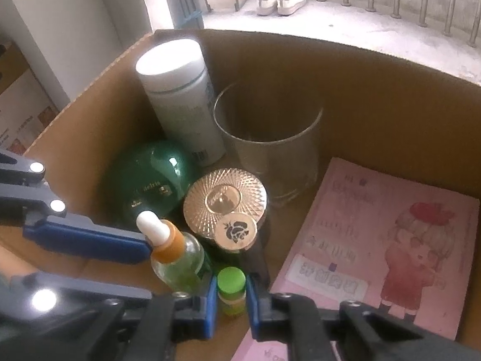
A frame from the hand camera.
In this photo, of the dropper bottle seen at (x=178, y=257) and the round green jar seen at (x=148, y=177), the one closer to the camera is the dropper bottle.
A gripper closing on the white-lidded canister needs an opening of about 50mm.
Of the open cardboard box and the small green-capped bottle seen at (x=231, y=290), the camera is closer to the small green-capped bottle.
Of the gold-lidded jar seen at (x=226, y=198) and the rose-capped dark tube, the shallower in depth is the rose-capped dark tube.
